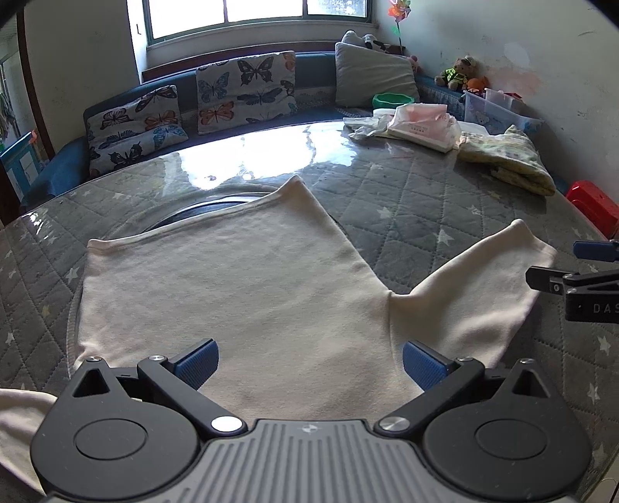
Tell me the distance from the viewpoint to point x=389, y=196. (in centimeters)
33.5 cm

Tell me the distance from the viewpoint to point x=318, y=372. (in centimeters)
18.8 cm

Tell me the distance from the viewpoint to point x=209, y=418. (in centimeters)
6.3 cm

